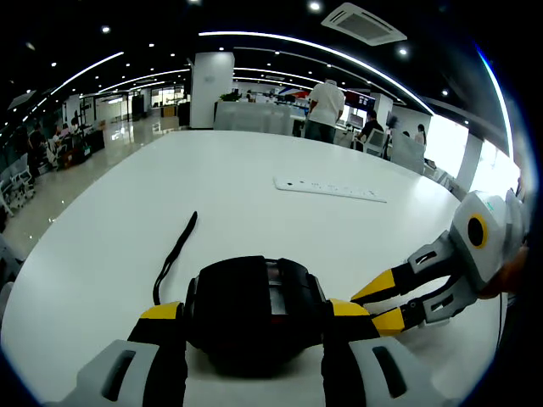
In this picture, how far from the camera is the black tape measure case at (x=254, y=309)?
6.8cm.
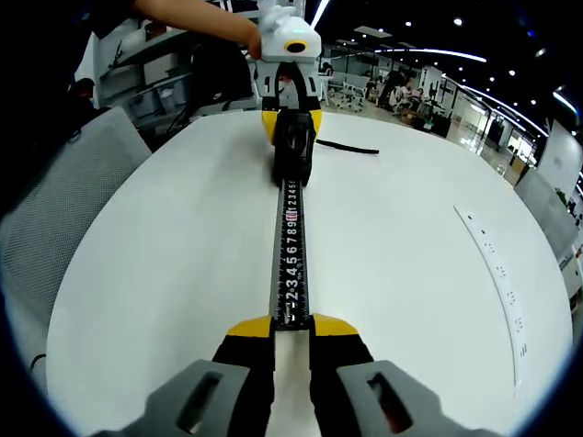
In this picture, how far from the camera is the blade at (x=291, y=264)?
14.6cm.
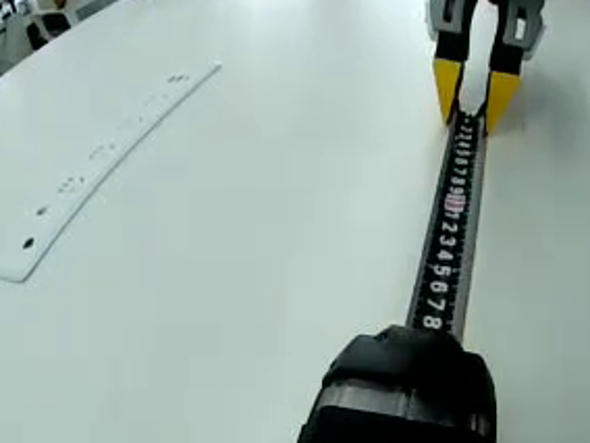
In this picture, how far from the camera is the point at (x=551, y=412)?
14.9cm.
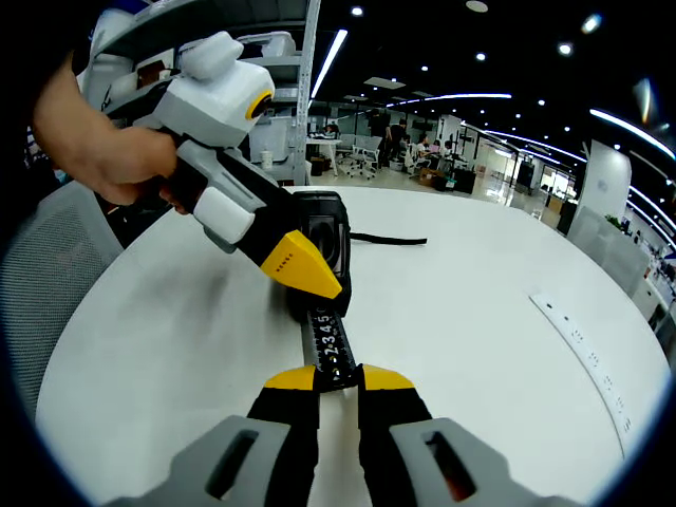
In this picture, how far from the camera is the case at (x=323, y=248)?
14.8cm.
